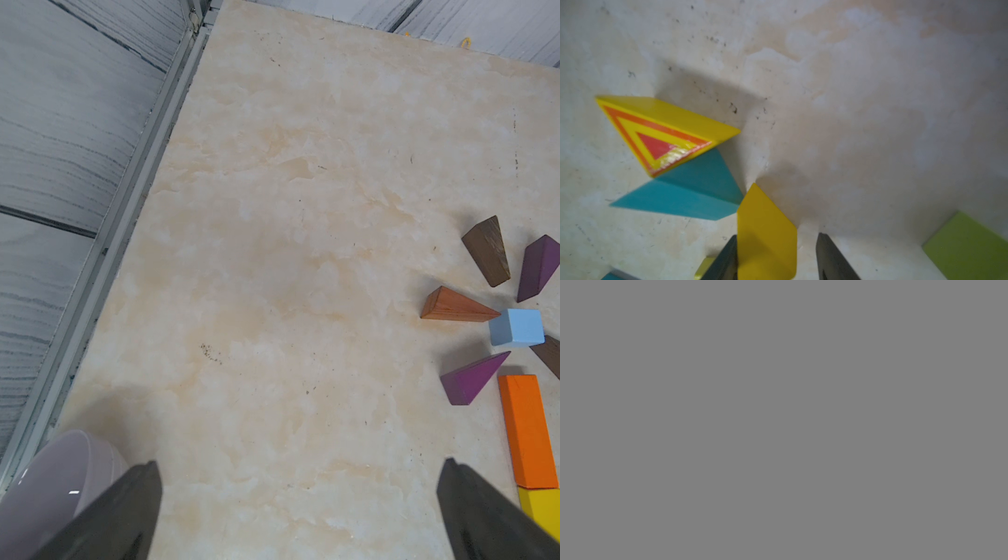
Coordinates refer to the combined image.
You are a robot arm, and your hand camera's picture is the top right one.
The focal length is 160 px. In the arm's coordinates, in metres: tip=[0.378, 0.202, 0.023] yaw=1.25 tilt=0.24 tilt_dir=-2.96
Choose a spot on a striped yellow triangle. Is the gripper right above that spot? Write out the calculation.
Striped yellow triangle: pixel (661, 135)
Where the gripper would land: (782, 236)
Error right in the picture ≈ -0.050 m
Error up in the picture ≈ 0.060 m
Picture right, in the arm's axes = (cos(yaw), sin(yaw)) = (cos(1.25), sin(1.25)) = (0.315, 0.949)
Picture up, in the arm's axes = (-sin(yaw), cos(yaw)) = (-0.949, 0.315)
Move = error right · picture right + error up · picture up = -0.050 · (0.315, 0.949) + 0.060 · (-0.949, 0.315) = (-0.073, -0.029) m
New position = tip + move = (0.378, 0.202) + (-0.073, -0.029) = (0.305, 0.173) m
Length of the move = √((-0.073)² + (-0.029)²) = 0.079 m
Lined up (within 0.02 m)? 0.079 ≥ 0.02, so no
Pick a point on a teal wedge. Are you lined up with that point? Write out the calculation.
Teal wedge: pixel (690, 191)
Where the gripper would land: (782, 236)
Error right in the picture ≈ -0.039 m
Error up in the picture ≈ 0.038 m
Picture right, in the arm's axes = (cos(yaw), sin(yaw)) = (cos(1.25), sin(1.25)) = (0.315, 0.949)
Picture up, in the arm's axes = (-sin(yaw), cos(yaw)) = (-0.949, 0.315)
Move = error right · picture right + error up · picture up = -0.039 · (0.315, 0.949) + 0.038 · (-0.949, 0.315) = (-0.048, -0.025) m
New position = tip + move = (0.378, 0.202) + (-0.048, -0.025) = (0.330, 0.177) m
Length of the move = √((-0.048)² + (-0.025)²) = 0.054 m
Lined up (within 0.02 m)? 0.054 ≥ 0.02, so no
